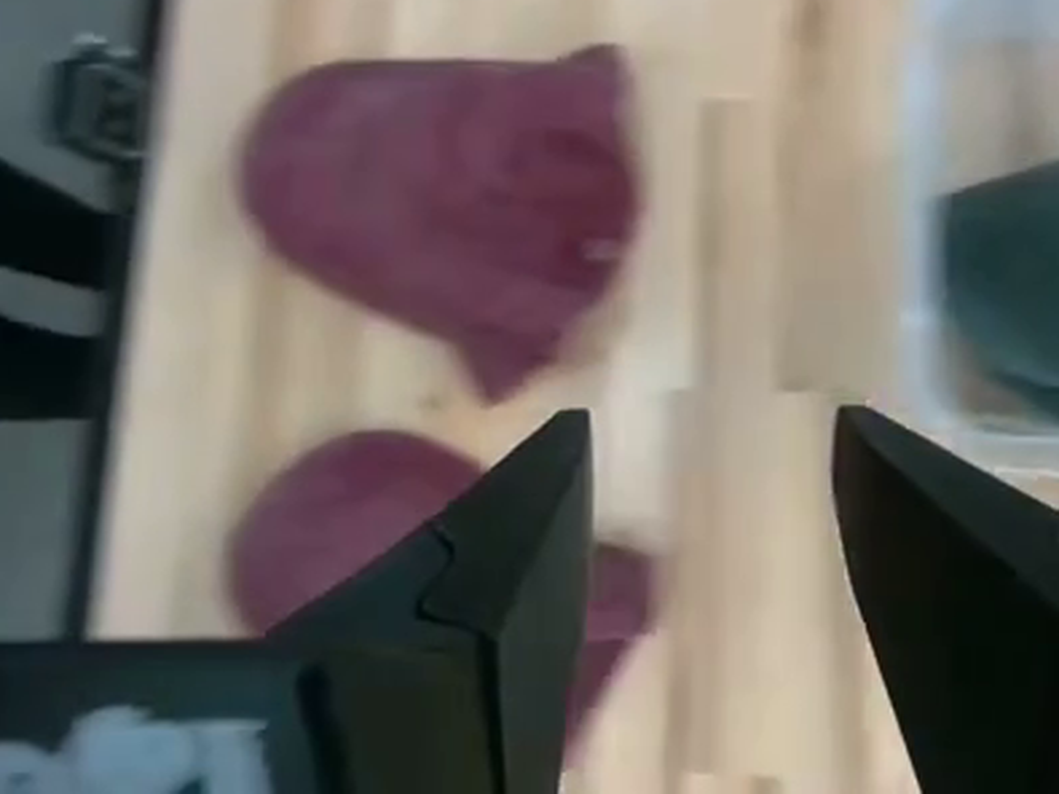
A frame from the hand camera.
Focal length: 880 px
In this image, is the maroon hat at (441, 189) narrower than 30 cm? Return a boolean.

true

The maroon hat at (441, 189) — depth? A rough figure will do.

43 cm.

